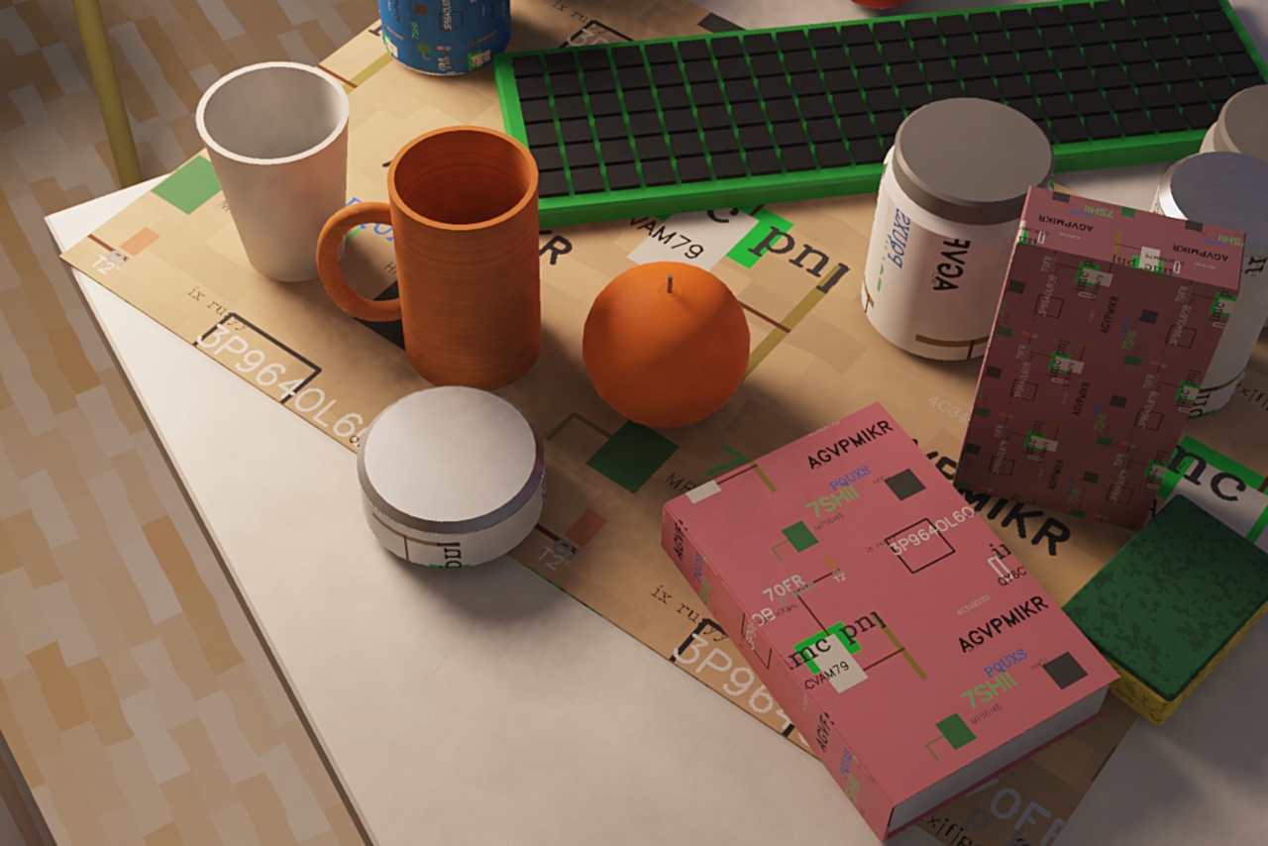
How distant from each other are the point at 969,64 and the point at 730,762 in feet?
1.491

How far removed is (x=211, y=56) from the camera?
2473 millimetres

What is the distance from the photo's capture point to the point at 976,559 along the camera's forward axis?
804 mm

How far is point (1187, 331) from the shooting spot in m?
0.751

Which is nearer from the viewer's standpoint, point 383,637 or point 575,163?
point 383,637

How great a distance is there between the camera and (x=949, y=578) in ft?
2.616

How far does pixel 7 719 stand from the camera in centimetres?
183.8

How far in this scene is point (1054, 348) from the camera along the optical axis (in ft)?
2.558

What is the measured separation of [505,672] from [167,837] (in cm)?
107.6

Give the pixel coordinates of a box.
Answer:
[1097, 356]

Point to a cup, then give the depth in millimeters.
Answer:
(284, 188), 879 millimeters

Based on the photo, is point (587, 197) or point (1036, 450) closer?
point (1036, 450)

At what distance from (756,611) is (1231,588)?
0.210 metres

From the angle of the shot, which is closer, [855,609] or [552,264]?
[855,609]

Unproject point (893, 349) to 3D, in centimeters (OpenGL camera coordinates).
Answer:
(13.0, 3.7, -92.2)

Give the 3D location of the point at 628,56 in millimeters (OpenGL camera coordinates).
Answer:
(-3, 205, -1031)

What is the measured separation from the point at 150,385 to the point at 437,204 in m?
0.167

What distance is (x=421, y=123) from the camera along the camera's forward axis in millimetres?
1018

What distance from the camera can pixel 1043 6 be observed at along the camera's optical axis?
42.25 inches
